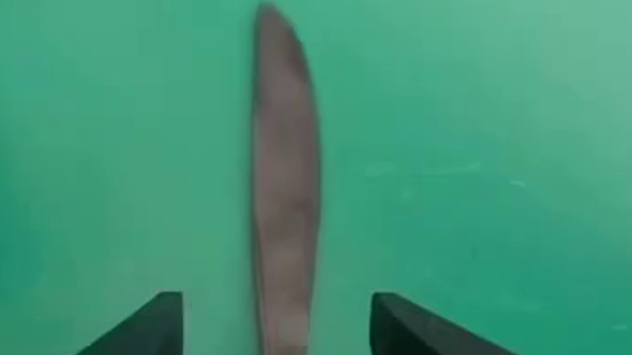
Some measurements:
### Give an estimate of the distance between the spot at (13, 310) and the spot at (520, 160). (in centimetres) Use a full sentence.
distance from the spot at (13, 310) to the spot at (520, 160) is roughly 15.2 cm

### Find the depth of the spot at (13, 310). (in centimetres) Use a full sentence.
From where the picture was taken, the spot at (13, 310) is about 13.1 cm away.

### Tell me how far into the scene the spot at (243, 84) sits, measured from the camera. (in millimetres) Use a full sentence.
The spot at (243, 84) sits 180 mm from the camera.

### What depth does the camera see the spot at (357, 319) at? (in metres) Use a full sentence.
In camera coordinates, the spot at (357, 319) has a depth of 0.152 m.

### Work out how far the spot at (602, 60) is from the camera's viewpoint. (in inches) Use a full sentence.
The spot at (602, 60) appears at a camera distance of 8.7 in.

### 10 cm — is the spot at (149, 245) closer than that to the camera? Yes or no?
No

